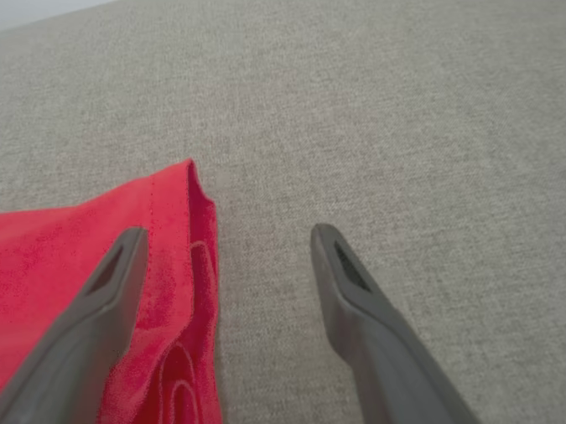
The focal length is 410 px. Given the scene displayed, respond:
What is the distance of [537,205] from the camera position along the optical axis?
0.149 meters

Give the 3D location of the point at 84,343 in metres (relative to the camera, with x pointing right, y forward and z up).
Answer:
(-0.037, 0.072, -0.024)

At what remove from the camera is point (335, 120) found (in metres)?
0.181

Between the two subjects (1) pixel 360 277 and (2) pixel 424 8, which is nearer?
(1) pixel 360 277

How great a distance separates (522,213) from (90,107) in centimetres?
19.7

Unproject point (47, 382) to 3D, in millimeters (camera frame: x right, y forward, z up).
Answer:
(-39, 63, -28)

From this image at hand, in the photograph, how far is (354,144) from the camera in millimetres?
171

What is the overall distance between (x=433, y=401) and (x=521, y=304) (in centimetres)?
7.9

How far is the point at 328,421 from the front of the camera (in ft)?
0.362

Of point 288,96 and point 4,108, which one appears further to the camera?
point 4,108

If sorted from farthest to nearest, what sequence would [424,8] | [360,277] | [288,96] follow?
[424,8], [288,96], [360,277]

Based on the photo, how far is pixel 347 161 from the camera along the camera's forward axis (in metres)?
0.166

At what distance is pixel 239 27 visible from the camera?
245 millimetres

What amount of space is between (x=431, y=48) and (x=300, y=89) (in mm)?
70

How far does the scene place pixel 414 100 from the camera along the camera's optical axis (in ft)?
0.609

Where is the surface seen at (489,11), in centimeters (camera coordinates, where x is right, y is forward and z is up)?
(11.1, 23.4, 10.9)

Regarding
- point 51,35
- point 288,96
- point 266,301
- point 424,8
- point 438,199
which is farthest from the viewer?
point 51,35

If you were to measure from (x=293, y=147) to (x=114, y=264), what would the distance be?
0.098 metres

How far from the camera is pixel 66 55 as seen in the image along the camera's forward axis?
250mm

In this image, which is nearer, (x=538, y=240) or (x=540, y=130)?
(x=538, y=240)

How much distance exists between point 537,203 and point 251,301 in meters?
0.105

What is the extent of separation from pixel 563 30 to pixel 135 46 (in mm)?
232

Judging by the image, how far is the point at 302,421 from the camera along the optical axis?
0.110 metres
